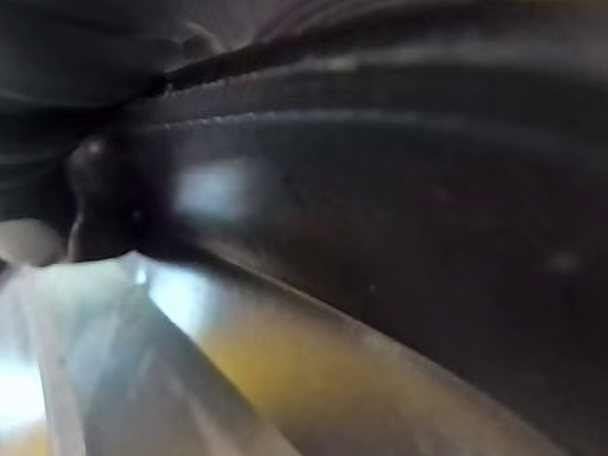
Of the pair the point at [542, 38] and the point at [409, 362], the one farther out is the point at [409, 362].
The depth of the point at [404, 267] is 6 centimeters.
The segment joining the point at [418, 47] and the point at [348, 379] has a length of 5 centimeters.
The point at [448, 234] has a depth from the camera of 6 centimeters.
Ranking the point at [351, 353] and the point at [418, 47] by depth, the farther comes out as the point at [351, 353].
Seen from the camera, the point at [348, 379] lies at a depth of 7 centimeters.
The real-world distance between the point at [409, 362] and the point at [351, 353] is approximately 1 centimeter.
